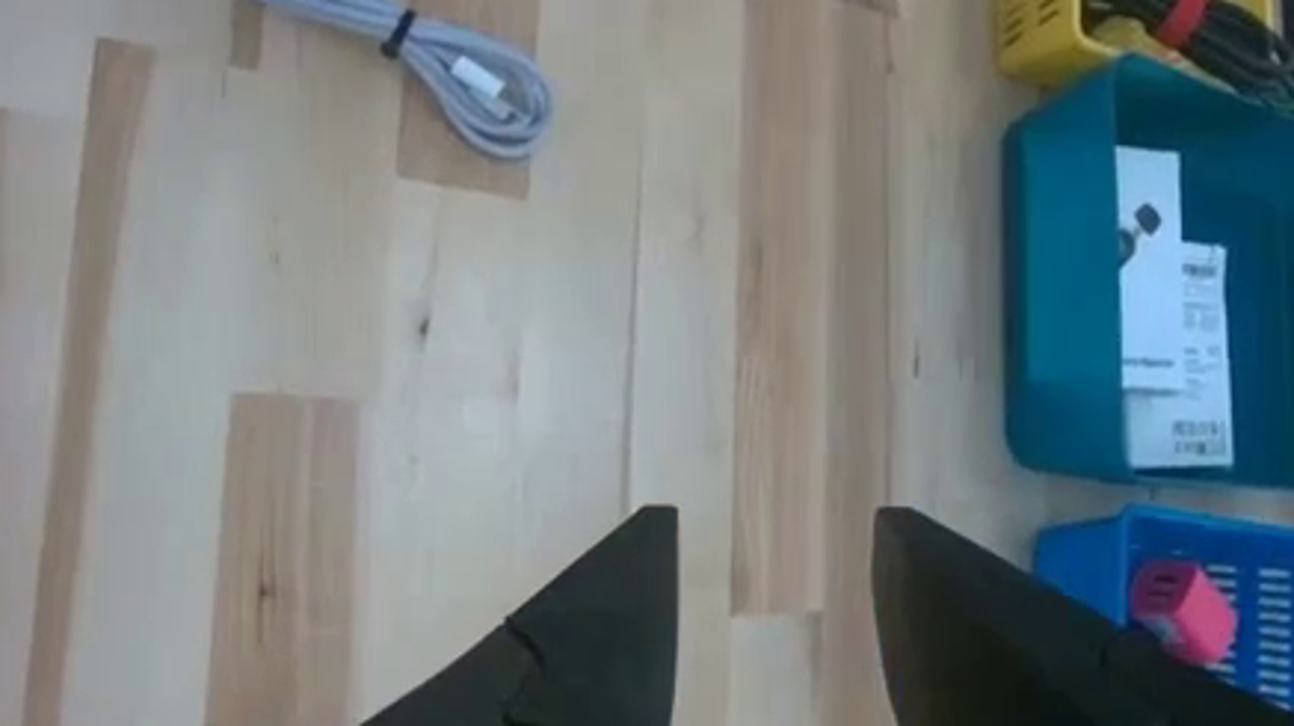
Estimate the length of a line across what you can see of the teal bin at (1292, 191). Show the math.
Physical size ≈ 19.7 cm
Edges: (1214, 87), (1214, 481)
Size in pixels = 481 − 87 = 394 px
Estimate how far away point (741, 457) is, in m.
0.373
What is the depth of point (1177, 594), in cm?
45.1
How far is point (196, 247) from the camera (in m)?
0.285
